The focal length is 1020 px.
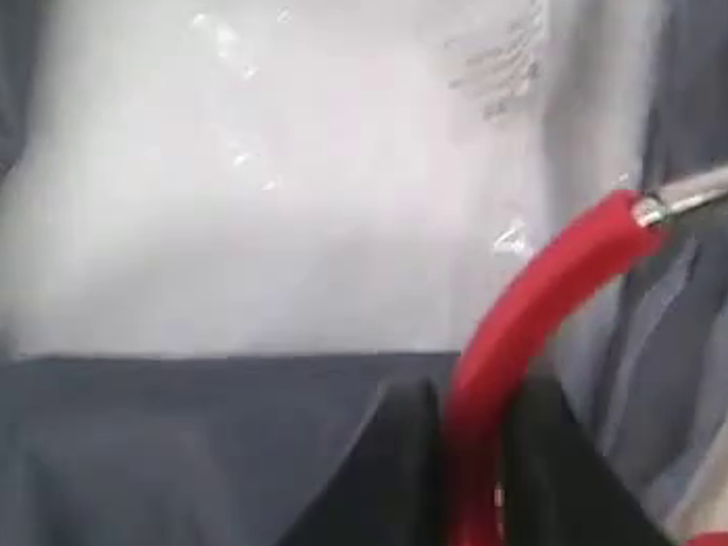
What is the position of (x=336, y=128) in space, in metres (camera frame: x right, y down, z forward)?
(-0.008, -0.042, 0.299)

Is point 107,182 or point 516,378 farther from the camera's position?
point 107,182

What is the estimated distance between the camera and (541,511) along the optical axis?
91mm

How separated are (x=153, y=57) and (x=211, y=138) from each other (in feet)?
0.103

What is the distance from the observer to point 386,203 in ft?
0.972

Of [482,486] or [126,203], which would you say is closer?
[482,486]

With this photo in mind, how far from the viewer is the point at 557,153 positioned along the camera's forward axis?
0.973 feet

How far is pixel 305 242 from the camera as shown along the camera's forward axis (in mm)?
303

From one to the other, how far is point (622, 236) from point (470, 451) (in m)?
0.029

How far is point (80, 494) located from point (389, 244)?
0.348 ft

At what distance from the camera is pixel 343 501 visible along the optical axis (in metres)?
0.090

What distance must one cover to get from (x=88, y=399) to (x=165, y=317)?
0.197ft

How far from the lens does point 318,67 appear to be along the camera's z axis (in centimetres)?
30.0

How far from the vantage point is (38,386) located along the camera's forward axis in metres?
0.267

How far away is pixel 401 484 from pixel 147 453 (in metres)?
0.161

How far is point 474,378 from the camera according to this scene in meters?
0.109

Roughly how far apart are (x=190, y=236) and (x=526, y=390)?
0.214 m

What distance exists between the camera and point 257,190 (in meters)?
0.305

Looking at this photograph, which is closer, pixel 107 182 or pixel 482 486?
pixel 482 486

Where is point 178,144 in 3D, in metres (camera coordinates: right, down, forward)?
(-0.055, -0.038, 0.310)

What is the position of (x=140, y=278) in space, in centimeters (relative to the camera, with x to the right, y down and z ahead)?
(-6.6, 0.1, 31.6)
